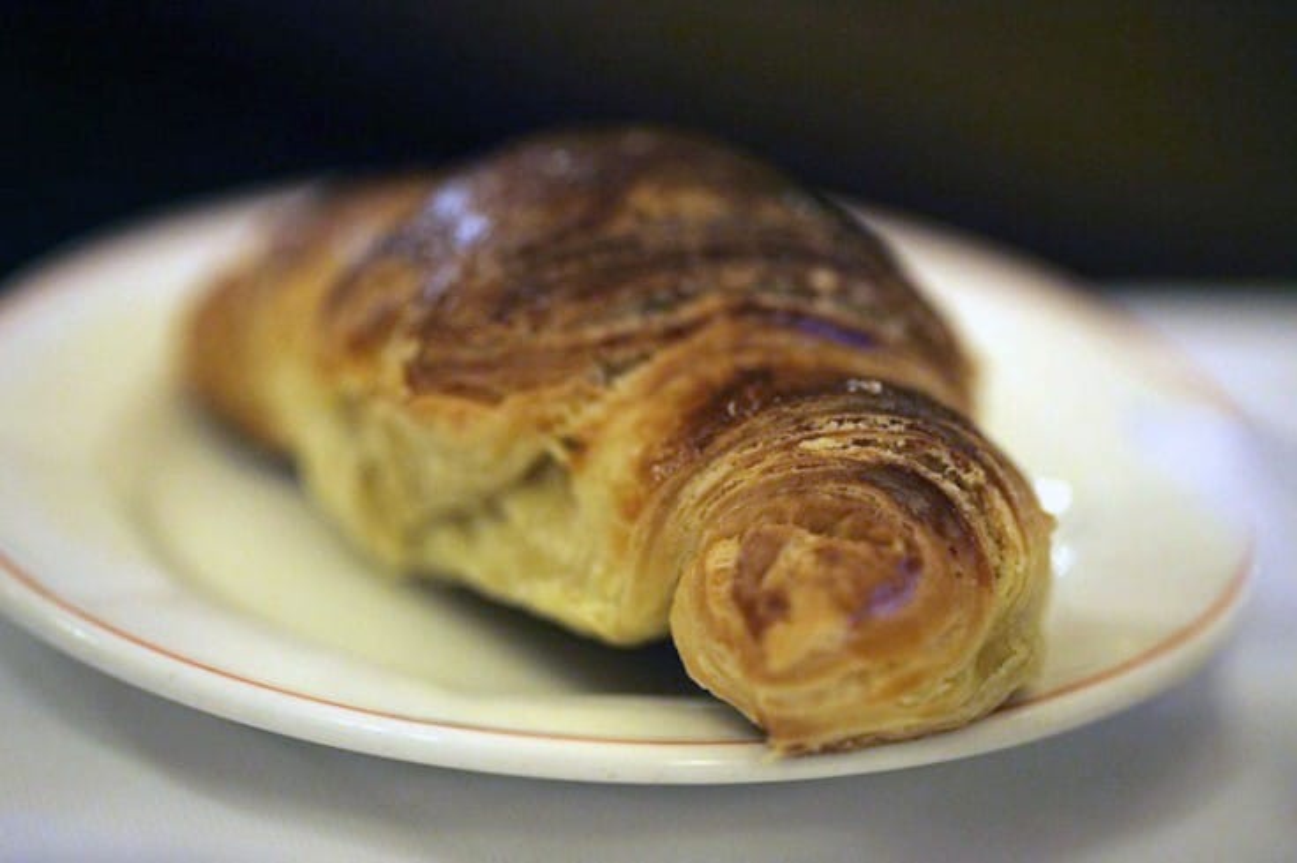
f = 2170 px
<question>For this image, determine the depth of the croissant. Give it in centimeters. Answer in JSON.</question>
<answer>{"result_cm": 24.4}</answer>
